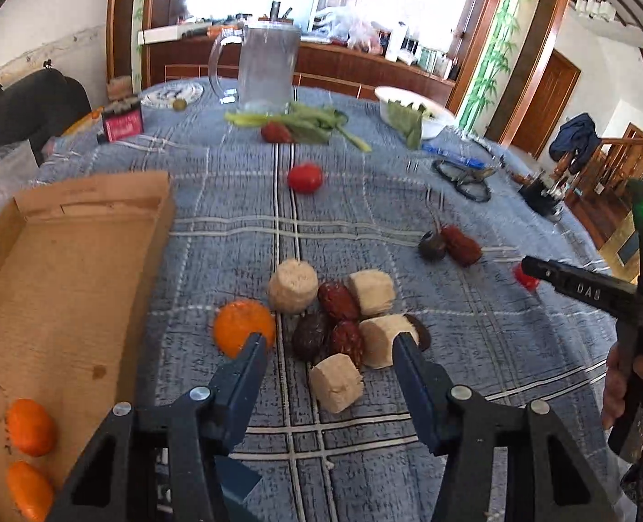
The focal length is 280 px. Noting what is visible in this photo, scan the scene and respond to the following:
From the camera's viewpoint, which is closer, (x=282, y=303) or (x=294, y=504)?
(x=294, y=504)

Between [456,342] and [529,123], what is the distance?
481.6 centimetres

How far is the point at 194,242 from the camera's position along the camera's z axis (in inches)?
7.48

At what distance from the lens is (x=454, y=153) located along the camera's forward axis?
39.5 centimetres

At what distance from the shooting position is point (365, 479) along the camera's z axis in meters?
0.11

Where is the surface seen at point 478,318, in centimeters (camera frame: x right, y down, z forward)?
(12.2, 4.5, 19.1)

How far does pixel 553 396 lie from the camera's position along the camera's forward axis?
148mm

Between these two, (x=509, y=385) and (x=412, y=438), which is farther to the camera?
(x=509, y=385)

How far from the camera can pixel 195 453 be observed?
0.05 metres

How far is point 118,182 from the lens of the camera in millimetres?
171

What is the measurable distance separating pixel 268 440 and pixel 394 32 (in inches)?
38.14

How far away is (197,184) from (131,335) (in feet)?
0.53

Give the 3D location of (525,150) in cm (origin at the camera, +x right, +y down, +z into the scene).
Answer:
(330.2, -183.2, 340.7)

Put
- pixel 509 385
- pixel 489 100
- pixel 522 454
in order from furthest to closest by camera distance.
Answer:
pixel 489 100, pixel 509 385, pixel 522 454

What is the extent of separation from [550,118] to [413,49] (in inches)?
164.44

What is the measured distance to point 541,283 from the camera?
23.6 cm

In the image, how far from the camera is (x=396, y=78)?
0.72 meters
